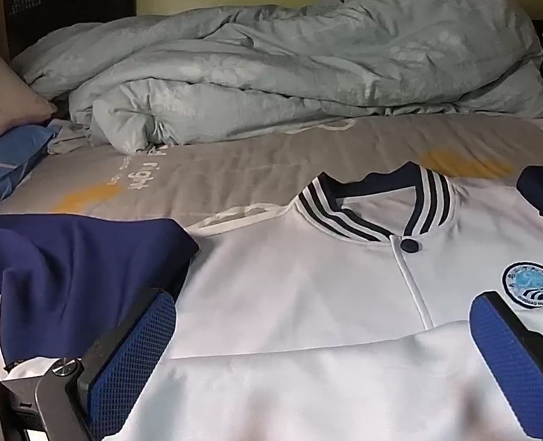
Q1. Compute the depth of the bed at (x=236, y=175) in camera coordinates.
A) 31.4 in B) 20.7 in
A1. B)

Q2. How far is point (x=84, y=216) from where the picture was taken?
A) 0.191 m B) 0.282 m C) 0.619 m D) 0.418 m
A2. D)

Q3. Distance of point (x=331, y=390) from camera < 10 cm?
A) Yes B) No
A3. B)

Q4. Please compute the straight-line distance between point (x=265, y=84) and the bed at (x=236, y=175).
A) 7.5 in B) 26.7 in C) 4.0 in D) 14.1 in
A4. A)

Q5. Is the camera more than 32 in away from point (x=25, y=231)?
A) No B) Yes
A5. A)

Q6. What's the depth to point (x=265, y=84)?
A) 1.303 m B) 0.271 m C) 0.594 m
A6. C)

